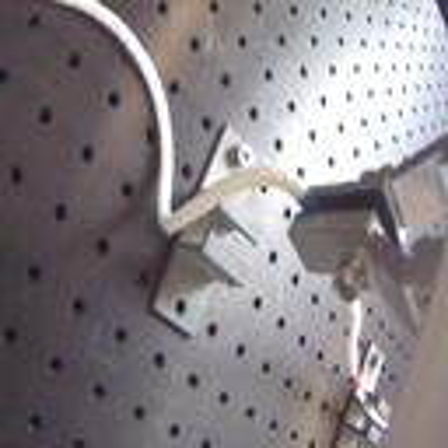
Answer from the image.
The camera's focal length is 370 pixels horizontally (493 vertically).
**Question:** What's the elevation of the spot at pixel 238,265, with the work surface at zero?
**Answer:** It's 2.8 centimeters up.

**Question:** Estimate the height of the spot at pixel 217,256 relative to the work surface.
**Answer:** Its height is 2.8 centimeters.

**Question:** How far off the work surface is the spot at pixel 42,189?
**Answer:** Its height is 0.0 centimeters.

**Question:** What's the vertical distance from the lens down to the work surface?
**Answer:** It's 17.0 centimeters up.

